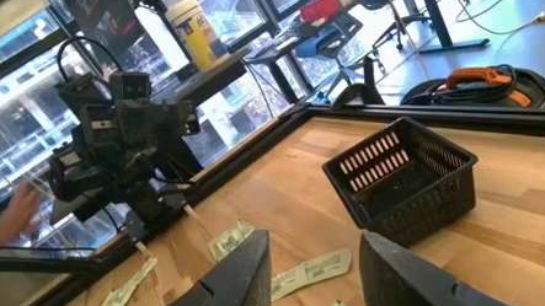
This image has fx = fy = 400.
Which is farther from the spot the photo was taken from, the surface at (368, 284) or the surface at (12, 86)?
The surface at (12, 86).
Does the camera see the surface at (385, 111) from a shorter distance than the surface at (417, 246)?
No.
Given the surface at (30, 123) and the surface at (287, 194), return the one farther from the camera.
The surface at (30, 123).
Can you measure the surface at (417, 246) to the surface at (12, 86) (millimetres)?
About 2894 millimeters.
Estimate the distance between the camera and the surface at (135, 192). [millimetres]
About 712 millimeters.
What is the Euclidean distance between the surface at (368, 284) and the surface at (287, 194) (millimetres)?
About 486 millimeters.
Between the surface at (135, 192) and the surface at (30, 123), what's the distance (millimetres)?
About 2361 millimeters.
